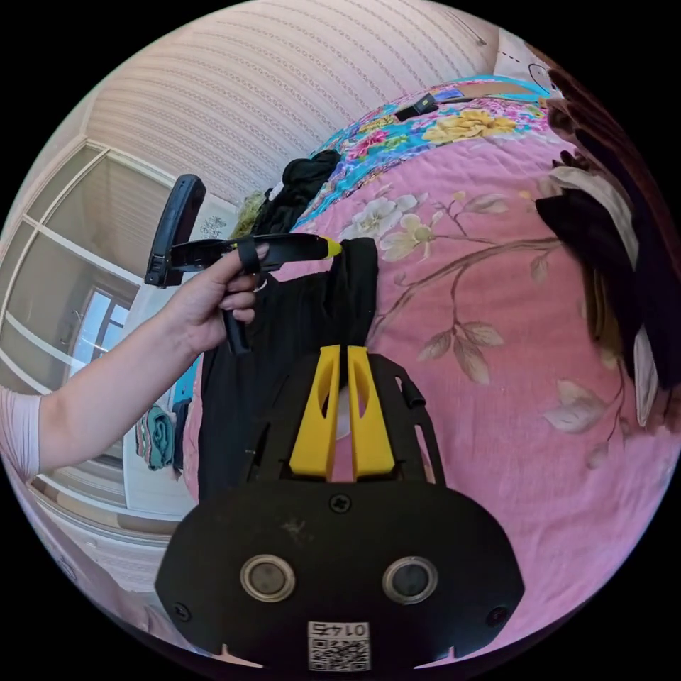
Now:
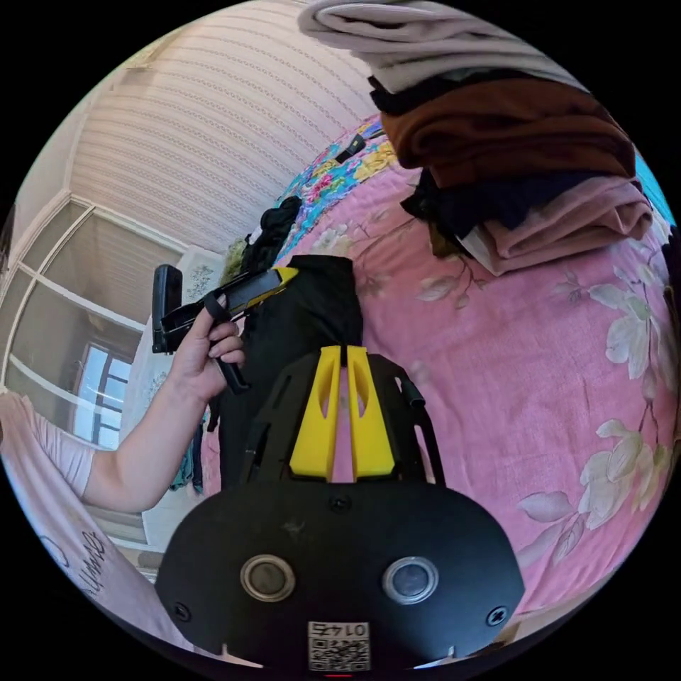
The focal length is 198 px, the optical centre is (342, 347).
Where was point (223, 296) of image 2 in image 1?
moved
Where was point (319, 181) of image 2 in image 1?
[368, 137]
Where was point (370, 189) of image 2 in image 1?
[458, 157]
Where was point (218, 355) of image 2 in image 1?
moved
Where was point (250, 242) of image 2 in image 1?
[270, 198]
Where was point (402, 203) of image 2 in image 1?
[539, 203]
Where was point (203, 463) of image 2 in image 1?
[185, 451]
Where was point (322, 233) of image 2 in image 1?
[369, 201]
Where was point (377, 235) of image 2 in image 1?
[483, 237]
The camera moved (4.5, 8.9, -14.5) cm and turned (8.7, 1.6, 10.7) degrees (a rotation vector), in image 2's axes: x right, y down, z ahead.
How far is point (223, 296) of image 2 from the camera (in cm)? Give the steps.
In image 1: it moved, so can't triangulate
Depth ≈ 19.1 cm
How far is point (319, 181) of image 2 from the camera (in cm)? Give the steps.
In image 1: (368, 137)
Lens distortion: too large to triangulate
Depth ≈ 66.8 cm
